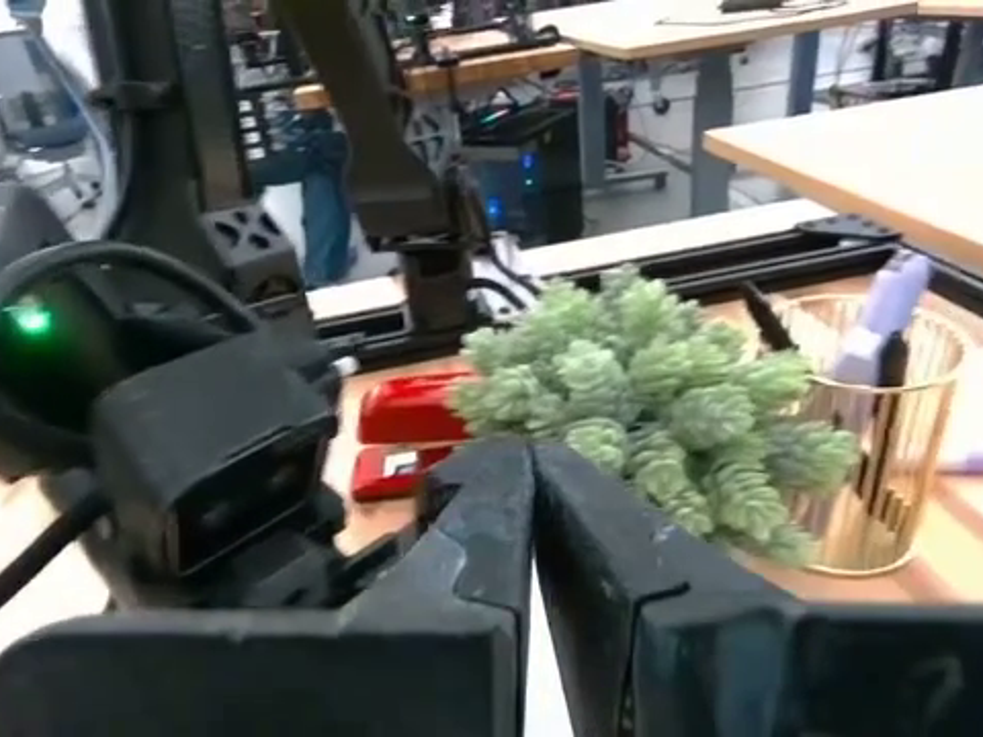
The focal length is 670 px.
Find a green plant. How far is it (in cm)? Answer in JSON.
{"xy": [625, 377], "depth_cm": 22.1}
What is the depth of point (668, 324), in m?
0.226
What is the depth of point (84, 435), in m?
0.178
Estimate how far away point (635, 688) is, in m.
0.062
